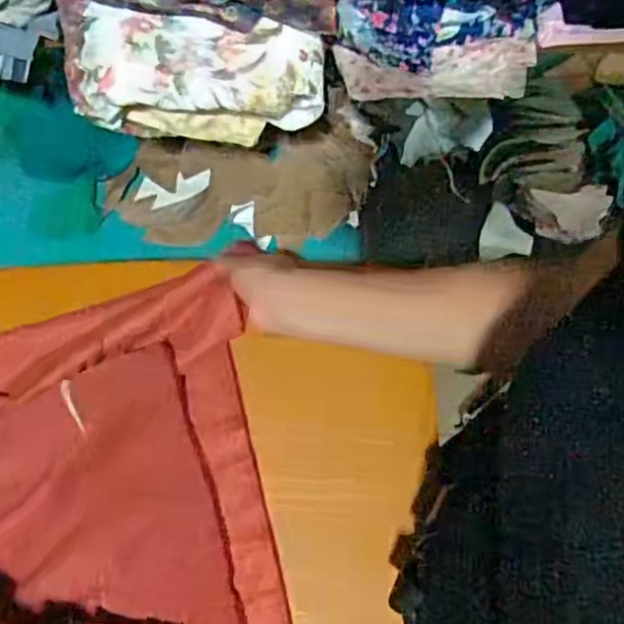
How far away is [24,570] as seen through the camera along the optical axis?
0.536 meters

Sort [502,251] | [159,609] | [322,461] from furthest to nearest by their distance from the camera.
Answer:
[502,251] > [322,461] > [159,609]

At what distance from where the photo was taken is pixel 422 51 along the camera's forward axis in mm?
550

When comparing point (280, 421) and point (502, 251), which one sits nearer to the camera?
point (280, 421)

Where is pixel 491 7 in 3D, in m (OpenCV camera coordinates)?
(0.149, -0.255, 0.536)

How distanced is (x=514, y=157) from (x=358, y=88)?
29.5 centimetres

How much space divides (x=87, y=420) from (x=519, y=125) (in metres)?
0.584

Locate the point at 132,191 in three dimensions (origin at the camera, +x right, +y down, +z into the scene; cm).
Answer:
(-21.4, -14.7, 78.1)

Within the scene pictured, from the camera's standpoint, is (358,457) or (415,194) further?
(415,194)

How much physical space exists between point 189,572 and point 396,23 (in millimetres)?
475

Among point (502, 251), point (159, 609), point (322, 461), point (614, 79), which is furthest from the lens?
point (614, 79)

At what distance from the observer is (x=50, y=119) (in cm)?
80.8

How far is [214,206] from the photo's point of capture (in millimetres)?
812

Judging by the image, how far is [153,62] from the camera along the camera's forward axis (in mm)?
492

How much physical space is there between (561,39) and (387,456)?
0.401 meters

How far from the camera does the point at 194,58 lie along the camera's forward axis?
0.498 metres

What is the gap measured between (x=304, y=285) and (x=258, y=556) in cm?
22.7

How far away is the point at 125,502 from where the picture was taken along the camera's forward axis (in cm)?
56.3

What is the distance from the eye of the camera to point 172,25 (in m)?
0.496

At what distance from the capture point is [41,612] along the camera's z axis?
1.738 ft

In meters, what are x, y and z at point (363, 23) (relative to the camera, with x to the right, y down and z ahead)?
(0.042, -0.237, 0.525)

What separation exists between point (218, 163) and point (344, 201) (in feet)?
0.539
